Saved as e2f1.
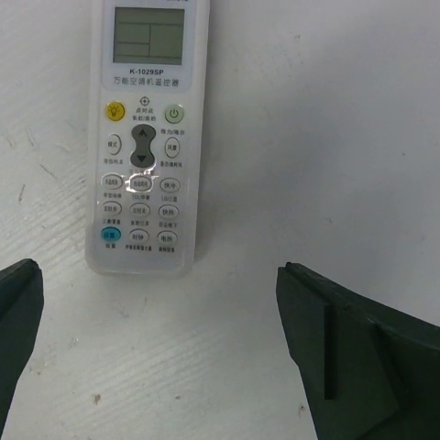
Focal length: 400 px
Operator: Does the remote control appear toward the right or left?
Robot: left
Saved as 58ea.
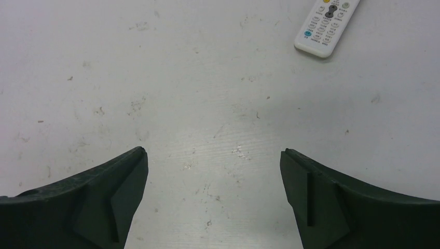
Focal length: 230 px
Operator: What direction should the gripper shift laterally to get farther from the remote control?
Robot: left
